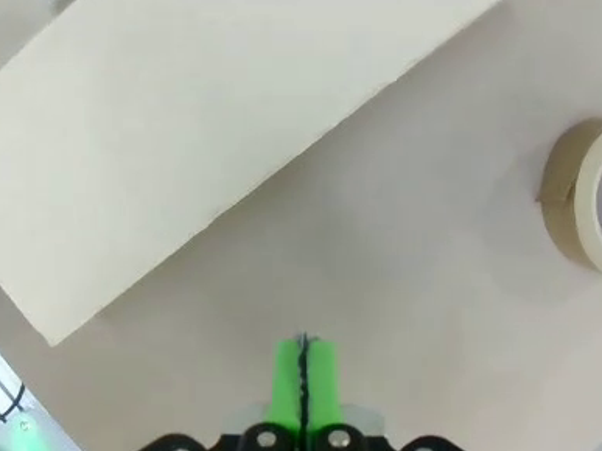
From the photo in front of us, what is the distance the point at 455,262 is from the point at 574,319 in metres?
0.113

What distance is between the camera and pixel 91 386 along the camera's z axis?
36.8 centimetres

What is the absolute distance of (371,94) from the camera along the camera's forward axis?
25.2 centimetres

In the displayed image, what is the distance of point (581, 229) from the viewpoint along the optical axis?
326mm

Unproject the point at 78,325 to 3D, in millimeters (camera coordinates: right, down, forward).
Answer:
(-113, 51, 263)

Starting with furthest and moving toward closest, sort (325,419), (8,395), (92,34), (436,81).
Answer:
1. (8,395)
2. (436,81)
3. (92,34)
4. (325,419)

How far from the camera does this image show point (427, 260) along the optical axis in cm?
37.0

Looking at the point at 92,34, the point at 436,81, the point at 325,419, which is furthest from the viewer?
the point at 436,81

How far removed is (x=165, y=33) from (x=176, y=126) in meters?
0.045

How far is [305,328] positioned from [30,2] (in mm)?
295

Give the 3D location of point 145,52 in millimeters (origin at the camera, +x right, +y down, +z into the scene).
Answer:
(-72, -81, 243)

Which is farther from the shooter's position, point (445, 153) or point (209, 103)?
point (445, 153)

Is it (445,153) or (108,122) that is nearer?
(108,122)

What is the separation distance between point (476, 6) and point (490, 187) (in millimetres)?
149

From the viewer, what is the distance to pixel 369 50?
249 mm

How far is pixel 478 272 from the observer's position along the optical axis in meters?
0.374

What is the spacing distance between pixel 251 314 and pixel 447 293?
135 mm

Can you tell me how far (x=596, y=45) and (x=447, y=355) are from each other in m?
0.252

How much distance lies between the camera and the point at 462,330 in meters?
0.378

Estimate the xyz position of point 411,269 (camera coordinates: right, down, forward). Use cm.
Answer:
(7.5, 3.0, 37.1)

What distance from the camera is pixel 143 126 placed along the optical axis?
249 mm

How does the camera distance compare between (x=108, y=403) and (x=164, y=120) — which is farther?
(x=108, y=403)

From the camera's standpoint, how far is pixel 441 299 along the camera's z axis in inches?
14.74
